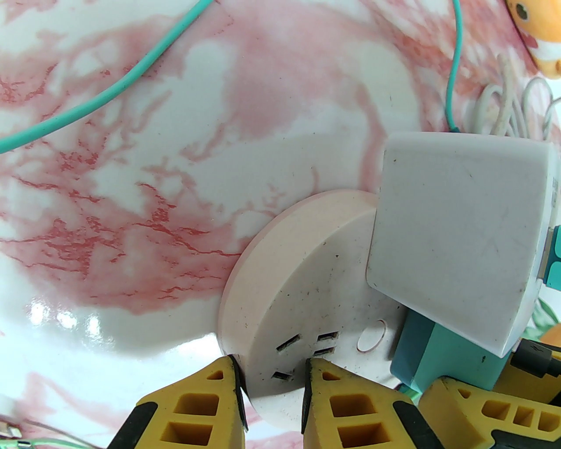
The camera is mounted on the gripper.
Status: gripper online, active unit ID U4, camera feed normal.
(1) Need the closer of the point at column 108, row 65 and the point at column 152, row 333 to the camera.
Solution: point at column 108, row 65
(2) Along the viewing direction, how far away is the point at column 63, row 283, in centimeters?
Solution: 7.6
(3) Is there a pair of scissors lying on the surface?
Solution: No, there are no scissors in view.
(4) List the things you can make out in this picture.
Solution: Round socket unit, white adapter, teal block, teal and white cables, orange figure, yellow-and-black gripper fingers, marbled surface
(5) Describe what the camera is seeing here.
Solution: A round, pale socket unit sits on a glossy white surface with red marbling, and a white block-shaped adapter and a teal piece are on its right side. Yellow and black gripper fingers reach in from the bottom edge. Teal and white cables and part of an orange figure are also visible.
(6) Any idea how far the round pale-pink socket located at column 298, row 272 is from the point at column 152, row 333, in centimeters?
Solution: 5.8
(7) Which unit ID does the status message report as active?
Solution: U4
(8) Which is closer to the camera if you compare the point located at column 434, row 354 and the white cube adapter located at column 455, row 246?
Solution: white cube adapter
